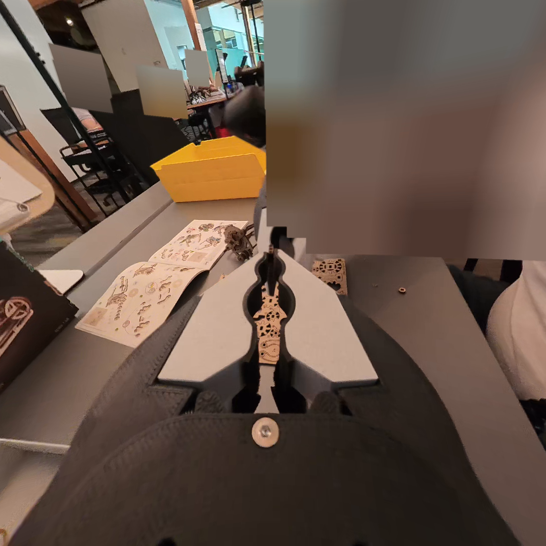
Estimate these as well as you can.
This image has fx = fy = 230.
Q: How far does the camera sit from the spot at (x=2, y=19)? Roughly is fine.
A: 132 in
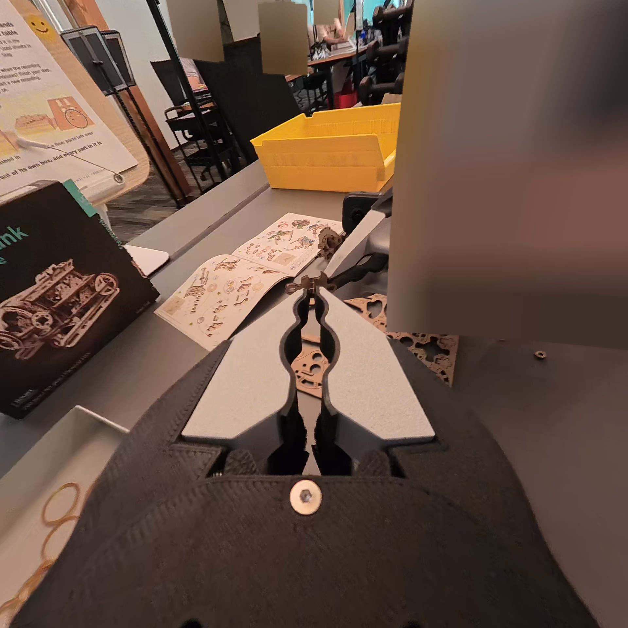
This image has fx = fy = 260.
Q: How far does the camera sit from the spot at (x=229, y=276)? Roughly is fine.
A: 15 in
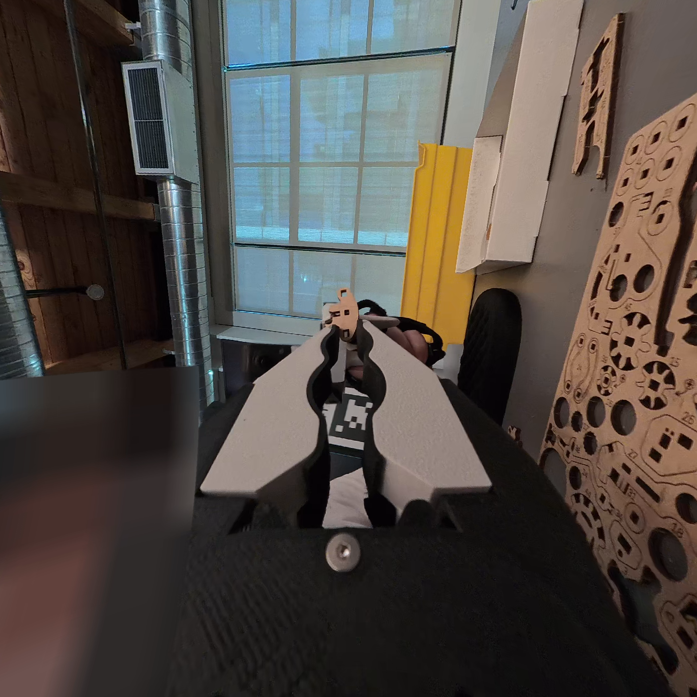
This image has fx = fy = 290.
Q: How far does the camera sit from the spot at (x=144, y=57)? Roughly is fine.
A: 81 in
